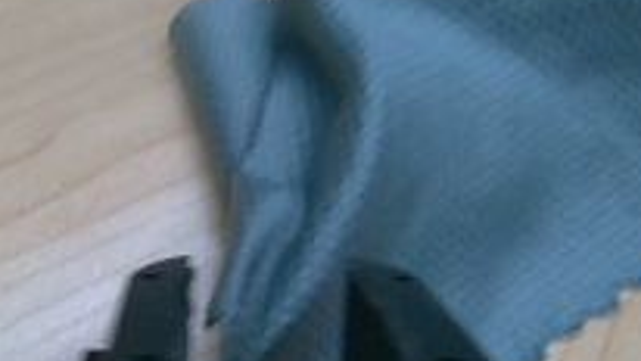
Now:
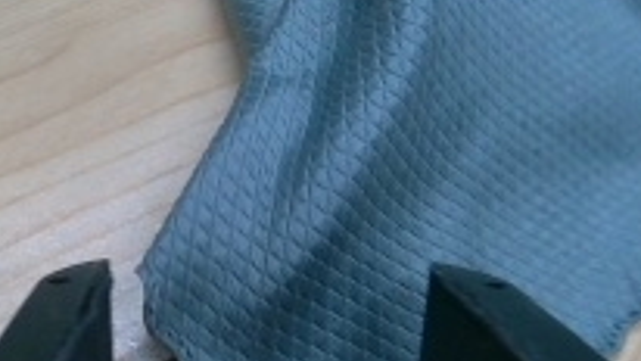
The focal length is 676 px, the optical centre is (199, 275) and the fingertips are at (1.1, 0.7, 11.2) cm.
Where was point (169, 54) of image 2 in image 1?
[144, 145]
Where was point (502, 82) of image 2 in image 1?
[440, 166]
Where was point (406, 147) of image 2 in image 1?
[369, 224]
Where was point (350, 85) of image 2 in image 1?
[325, 180]
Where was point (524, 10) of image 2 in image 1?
[459, 102]
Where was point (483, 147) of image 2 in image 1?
[423, 221]
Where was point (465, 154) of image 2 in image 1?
[409, 227]
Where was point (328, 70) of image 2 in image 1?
[308, 171]
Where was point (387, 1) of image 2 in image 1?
[349, 109]
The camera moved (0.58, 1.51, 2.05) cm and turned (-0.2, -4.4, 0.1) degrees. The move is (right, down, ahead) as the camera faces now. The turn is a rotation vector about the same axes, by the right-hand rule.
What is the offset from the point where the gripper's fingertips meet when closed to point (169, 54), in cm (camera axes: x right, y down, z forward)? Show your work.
Match in image 1: (144, 145)
Lens distortion: small
Without the rotation = (144, 145) rotated by (0.2, 4.4, -0.1) degrees = (196, 143)
Shift in y = 143 − 54 = 89 px
Pixels from centre = 143 − 275 = -132 px
Depth = (focal length × move down − pixels from centre × move ahead) / shift = (676 × 1.51 − (-132) × 2.05) / 89 = (1020.76 − (-270.6)) / 89 = 1291.36 / 89 = 14.5 cm
Right of the camera = (x − centre x) × depth / focal length = (169 − 199) × 14.5 / 676 = -0.6 cm
Down from the camera = (y − centre y) × depth / focal length = (54 − 275) × 14.5 / 676 = -4.7 cm
From the fingertips = (right, down, depth) − fingertips = (-0.6, -4.7, 14.5) − (1.1, 0.7, 11.2) = (-1.7, -5.4, 3.3) cm
Is that point where the fingertips would close? no
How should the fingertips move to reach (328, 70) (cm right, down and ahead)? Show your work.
Match in image 1: (308, 171)
Lens distortion: small
Without the rotation = (308, 171) rotated by (0.2, 4.4, -0.1) degrees = (362, 167)
Shift in y = 167 − 70 = 97 px
Pixels from centre = 167 − 275 = -108 px
Depth = (focal length × move down − pixels from centre × move ahead) / shift = (676 × 1.51 − (-108) × 2.05) / 97 = (1020.76 − (-221.4)) / 97 = 1242.16 / 97 = 12.8 cm
Right of the camera = (x − centre x) × depth / focal length = (328 − 199) × 12.8 / 676 = 2.4 cm
Down from the camera = (y − centre y) × depth / focal length = (70 − 275) × 12.8 / 676 = -3.9 cm
From the fingertips = (right, down, depth) − fingertips = (2.4, -3.9, 12.8) − (1.1, 0.7, 11.2) = (1.3, -4.6, 1.6) cm
Is that point where the fingertips would close? no
